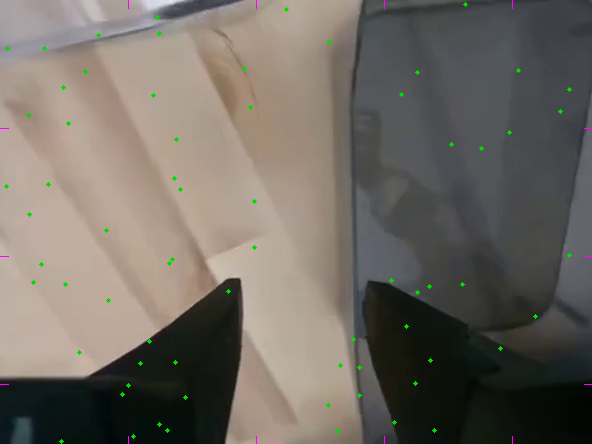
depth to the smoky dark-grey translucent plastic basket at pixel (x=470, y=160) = 8.3 inches.
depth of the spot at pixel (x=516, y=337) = 9.9 inches.
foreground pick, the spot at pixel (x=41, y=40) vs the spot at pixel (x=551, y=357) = The spot at pixel (x=41, y=40).
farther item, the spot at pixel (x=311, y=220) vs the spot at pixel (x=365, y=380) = The spot at pixel (x=365, y=380).
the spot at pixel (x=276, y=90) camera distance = 7.5 inches.
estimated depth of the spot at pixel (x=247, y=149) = 7.8 inches.
